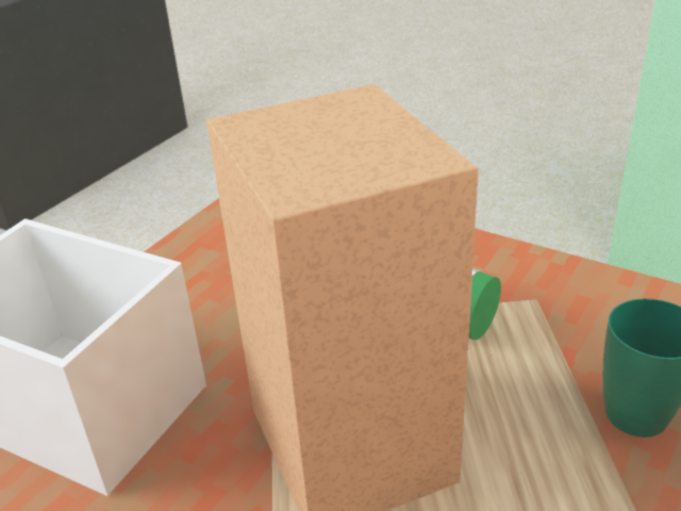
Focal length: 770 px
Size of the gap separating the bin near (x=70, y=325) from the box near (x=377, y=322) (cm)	5.2
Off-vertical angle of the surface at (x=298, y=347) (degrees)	0
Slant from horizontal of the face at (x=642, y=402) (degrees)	83
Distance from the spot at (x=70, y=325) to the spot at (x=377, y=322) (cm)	35.2
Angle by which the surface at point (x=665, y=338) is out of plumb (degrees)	4
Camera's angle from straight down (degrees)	55
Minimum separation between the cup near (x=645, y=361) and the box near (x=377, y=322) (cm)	11.9
